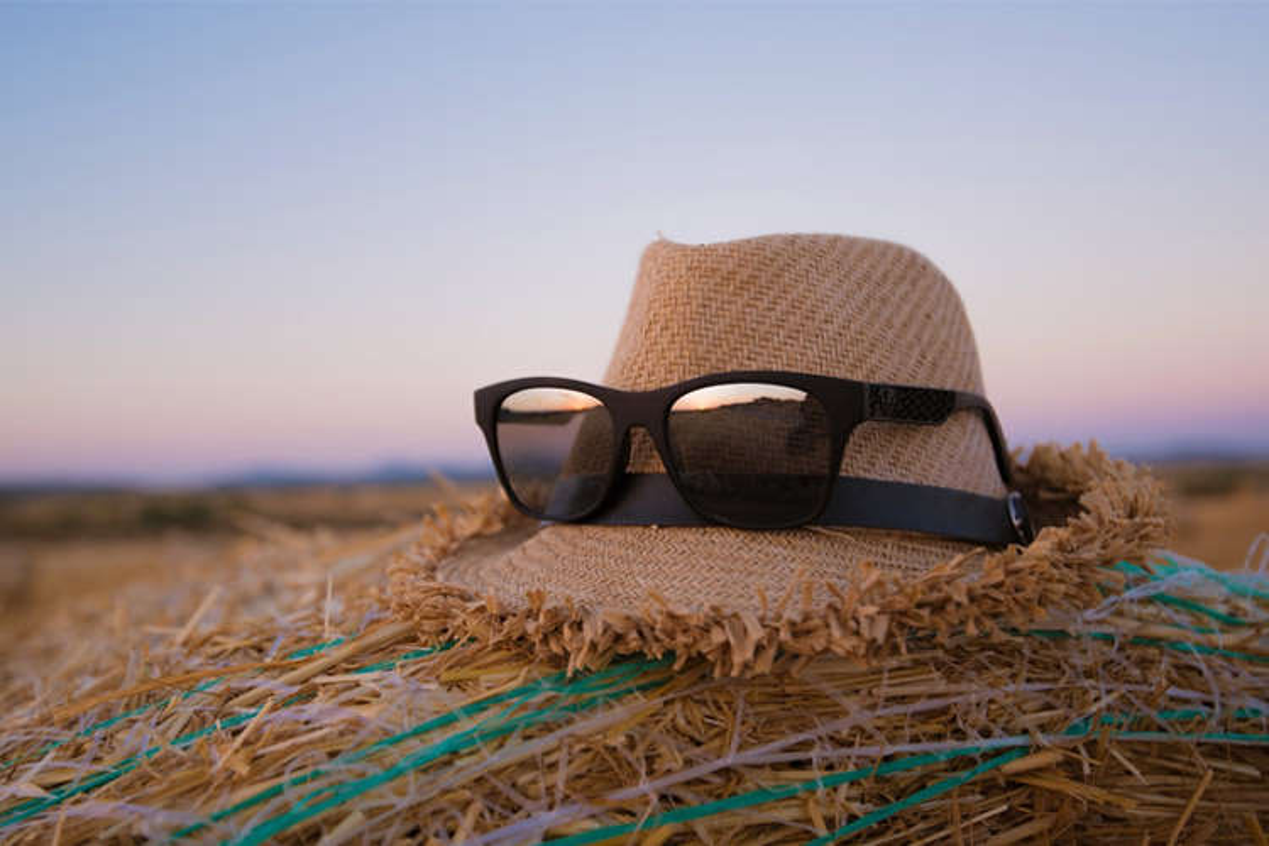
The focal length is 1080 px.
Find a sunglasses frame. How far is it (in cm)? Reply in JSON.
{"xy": [659, 417], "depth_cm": 38.3}
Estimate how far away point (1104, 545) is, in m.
0.35
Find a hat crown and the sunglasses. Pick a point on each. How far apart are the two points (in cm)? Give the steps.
Hat crown: at (814, 337), depth ≈ 39.4 cm
Sunglasses: at (730, 452), depth ≈ 38.3 cm
Offset across the image ≈ 5.3 cm
Depth offset = 39.4 − 38.3 = 1.1 cm
Total distance = √(offset across the image² + depth offset²) = √(5.3² + 1.1²) = 5.4 cm
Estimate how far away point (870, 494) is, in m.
0.38
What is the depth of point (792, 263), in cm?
40.6
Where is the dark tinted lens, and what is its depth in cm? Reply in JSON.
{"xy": [752, 452], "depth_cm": 38.4}
